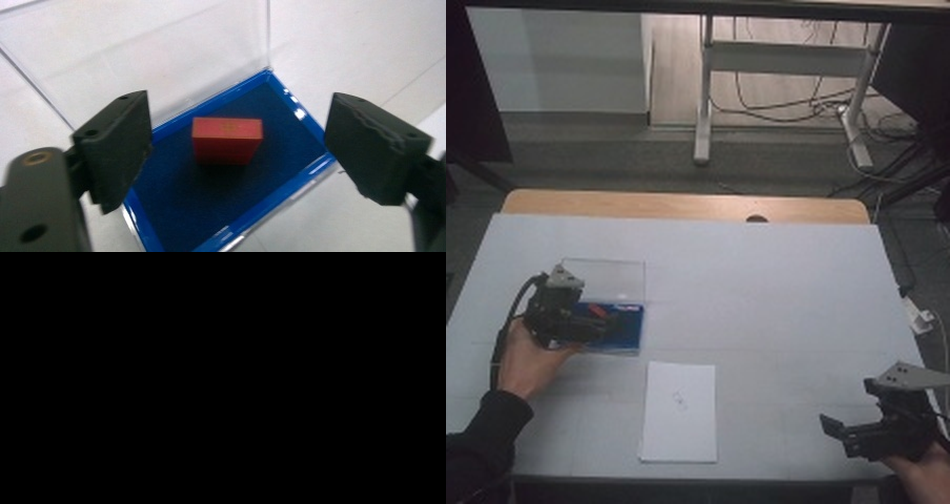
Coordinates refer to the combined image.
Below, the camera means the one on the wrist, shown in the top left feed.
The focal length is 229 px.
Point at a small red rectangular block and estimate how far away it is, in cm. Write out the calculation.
Pixel: (228, 140)
Edges: (193, 141), (261, 141)
Size in the image = 261 − 193 = 68 px
Real size ≈ 3.2 cm
Depth = focal length × real size / size in the image = 229 × 3.2 / 68 = 10.8 cm
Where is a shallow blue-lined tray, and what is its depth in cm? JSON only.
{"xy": [295, 173], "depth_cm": 14.2}
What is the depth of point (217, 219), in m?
0.13
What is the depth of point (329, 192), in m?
0.15
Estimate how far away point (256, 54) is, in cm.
20.4
